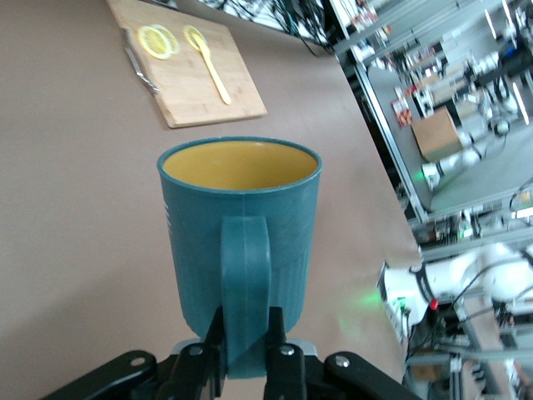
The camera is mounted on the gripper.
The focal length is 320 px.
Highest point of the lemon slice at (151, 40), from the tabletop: 2.2 cm
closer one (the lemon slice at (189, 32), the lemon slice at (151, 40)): The lemon slice at (151, 40)
